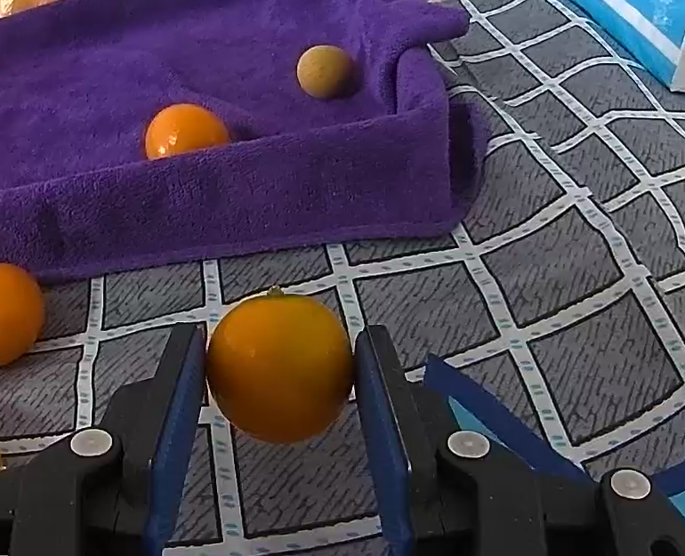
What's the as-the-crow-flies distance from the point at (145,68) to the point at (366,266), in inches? Close to 6.8 inches.
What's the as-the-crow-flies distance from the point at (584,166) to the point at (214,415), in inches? Close to 6.2 inches.
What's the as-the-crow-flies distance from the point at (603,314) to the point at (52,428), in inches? Close to 6.5 inches.
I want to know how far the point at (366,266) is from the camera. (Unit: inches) The camera is 6.9 inches from the point at (366,266).
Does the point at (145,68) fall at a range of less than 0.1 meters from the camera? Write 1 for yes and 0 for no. 0
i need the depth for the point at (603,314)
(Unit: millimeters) Somewhere near 148 millimeters.
